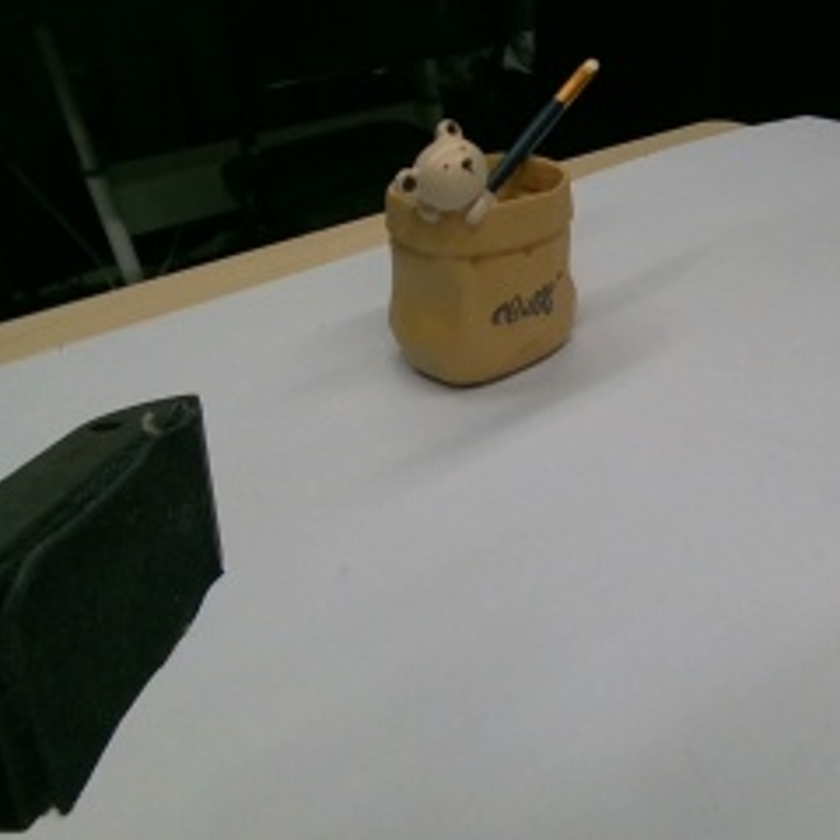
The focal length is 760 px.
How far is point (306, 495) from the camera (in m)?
0.276
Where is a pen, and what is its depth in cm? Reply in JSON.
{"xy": [544, 124], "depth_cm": 34.6}
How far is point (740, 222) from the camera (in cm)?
46.8
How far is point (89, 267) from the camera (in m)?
1.703
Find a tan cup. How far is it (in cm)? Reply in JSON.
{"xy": [481, 274], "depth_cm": 30.2}
